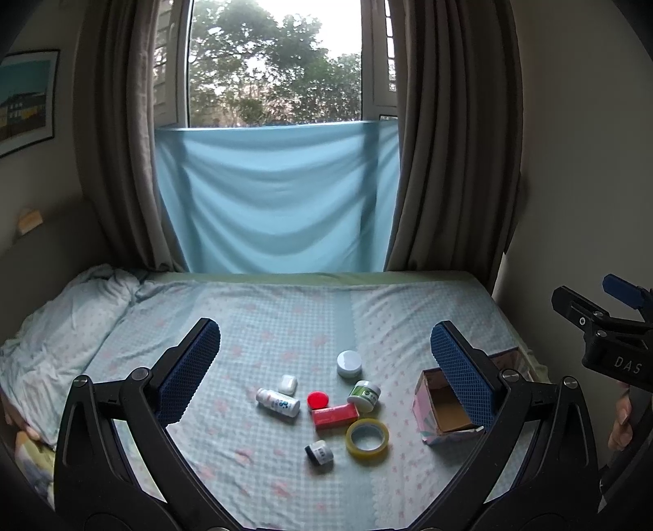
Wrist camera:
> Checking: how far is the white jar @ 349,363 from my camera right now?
The camera sees the white jar @ 349,363 at a depth of 24.6 in.
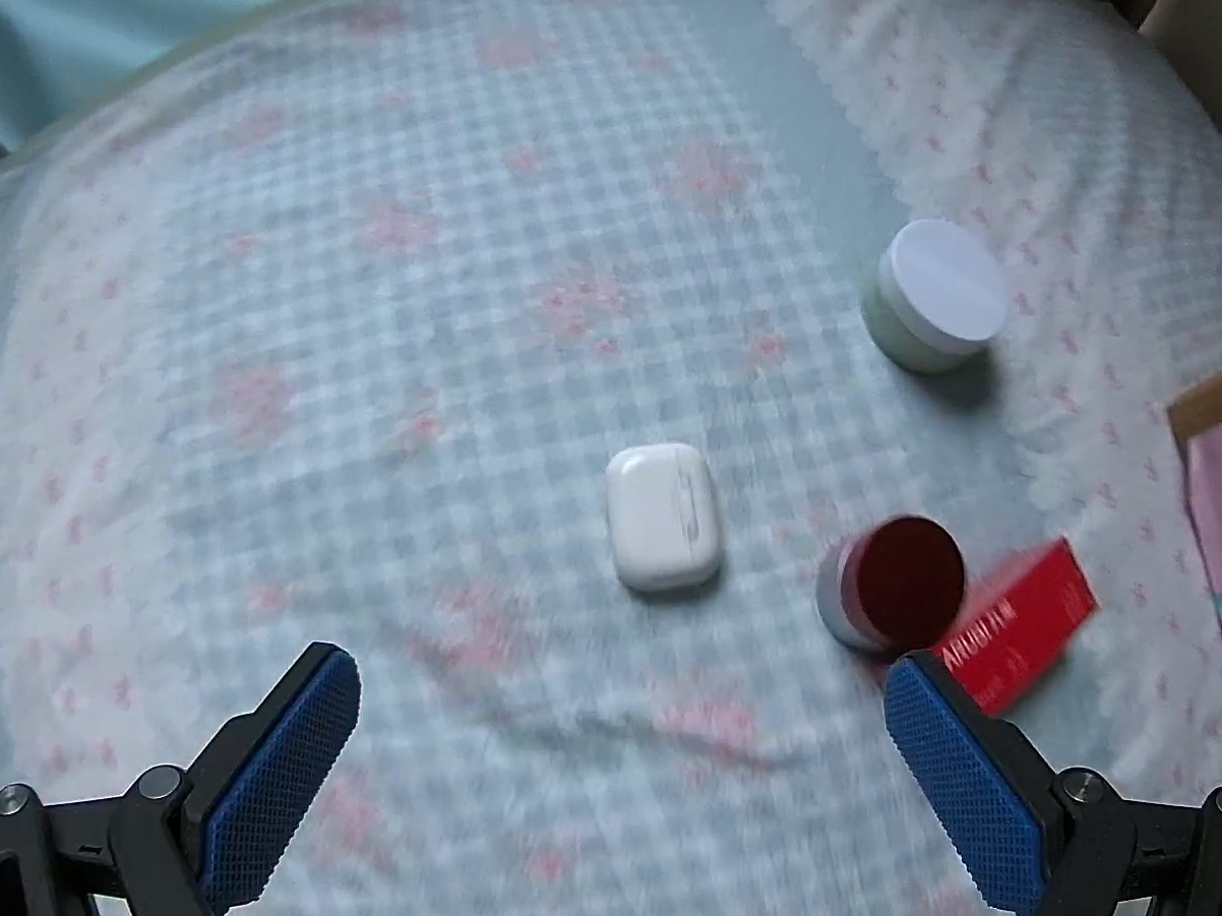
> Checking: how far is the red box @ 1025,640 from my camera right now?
The camera sees the red box @ 1025,640 at a depth of 8.6 in.
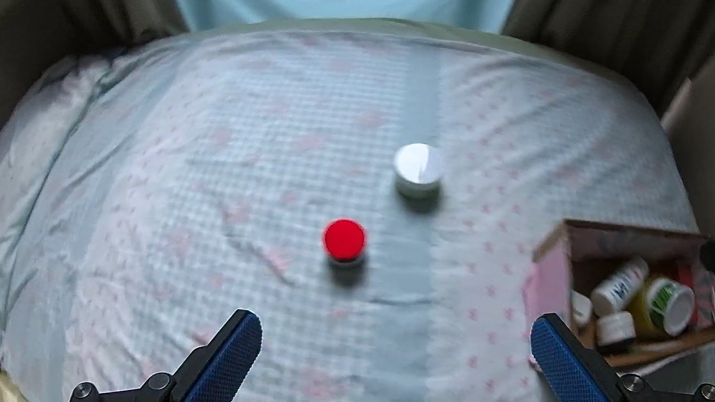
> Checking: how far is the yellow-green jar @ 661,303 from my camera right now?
The camera sees the yellow-green jar @ 661,303 at a depth of 12.5 in.
